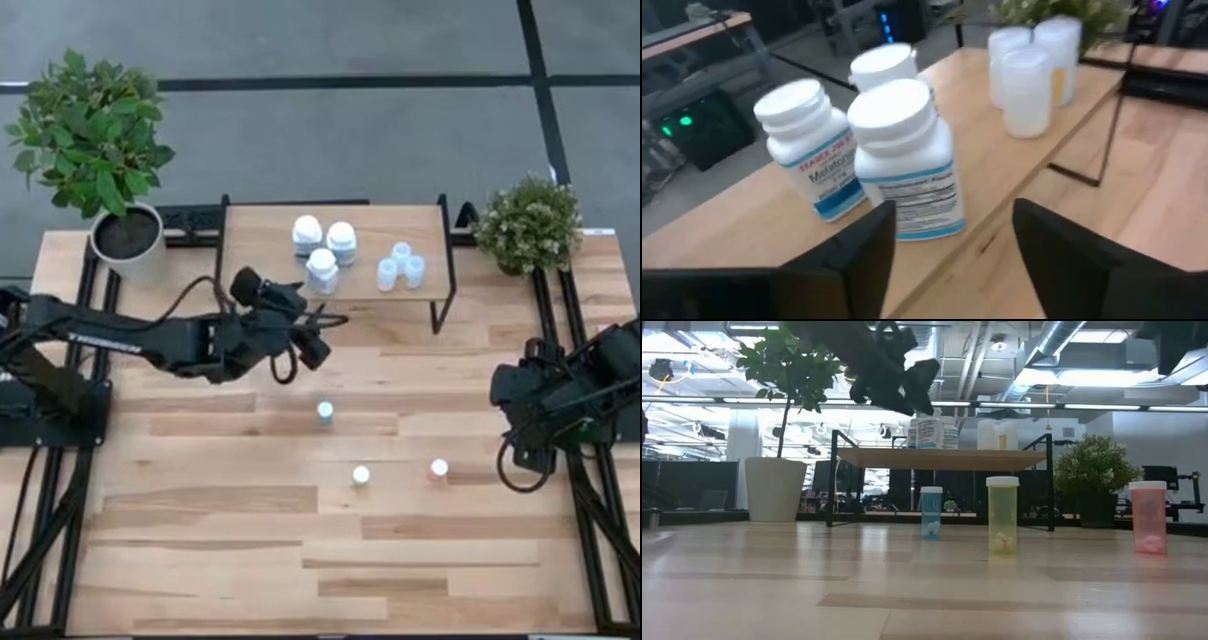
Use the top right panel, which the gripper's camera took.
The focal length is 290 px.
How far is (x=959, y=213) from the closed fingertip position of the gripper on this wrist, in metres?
0.059

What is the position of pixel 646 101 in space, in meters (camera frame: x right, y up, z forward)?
(-2.462, 0.535, 2.484)

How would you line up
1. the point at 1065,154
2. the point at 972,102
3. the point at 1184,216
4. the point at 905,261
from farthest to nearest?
the point at 1065,154 > the point at 1184,216 > the point at 972,102 > the point at 905,261

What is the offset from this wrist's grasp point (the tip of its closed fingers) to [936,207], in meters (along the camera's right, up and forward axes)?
(-0.005, -0.006, 0.053)

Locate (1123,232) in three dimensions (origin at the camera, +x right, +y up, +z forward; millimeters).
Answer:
(208, -74, 301)

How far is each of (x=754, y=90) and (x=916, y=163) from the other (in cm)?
365.1

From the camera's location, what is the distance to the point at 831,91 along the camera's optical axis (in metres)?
2.913

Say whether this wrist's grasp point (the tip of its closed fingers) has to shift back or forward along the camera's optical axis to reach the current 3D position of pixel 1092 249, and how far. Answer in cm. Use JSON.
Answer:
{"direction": "back", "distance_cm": 4.4}

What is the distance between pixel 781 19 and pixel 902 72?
4587 mm

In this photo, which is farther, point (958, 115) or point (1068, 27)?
point (958, 115)

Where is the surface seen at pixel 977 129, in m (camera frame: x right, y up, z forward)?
(0.042, 0.028, 0.240)

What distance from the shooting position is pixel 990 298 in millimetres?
281

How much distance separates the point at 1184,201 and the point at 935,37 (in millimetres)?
3525

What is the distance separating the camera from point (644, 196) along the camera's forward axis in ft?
7.183

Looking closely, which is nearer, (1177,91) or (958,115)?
(958,115)

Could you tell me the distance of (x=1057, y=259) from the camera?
0.076 meters

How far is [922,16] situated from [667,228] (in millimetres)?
3530

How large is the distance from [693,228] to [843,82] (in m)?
2.969

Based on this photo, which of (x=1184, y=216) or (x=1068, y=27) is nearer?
(x=1068, y=27)

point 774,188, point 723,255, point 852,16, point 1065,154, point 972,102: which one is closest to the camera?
point 723,255

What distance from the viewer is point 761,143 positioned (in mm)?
2559

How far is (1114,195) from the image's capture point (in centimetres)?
33.7

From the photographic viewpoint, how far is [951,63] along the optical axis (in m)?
0.349

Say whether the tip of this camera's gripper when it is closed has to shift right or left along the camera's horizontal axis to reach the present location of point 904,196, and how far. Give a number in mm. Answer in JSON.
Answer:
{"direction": "left", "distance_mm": 23}

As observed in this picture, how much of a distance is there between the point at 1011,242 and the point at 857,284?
0.934 ft

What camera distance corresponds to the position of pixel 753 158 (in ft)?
7.829

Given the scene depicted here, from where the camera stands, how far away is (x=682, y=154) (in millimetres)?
2373
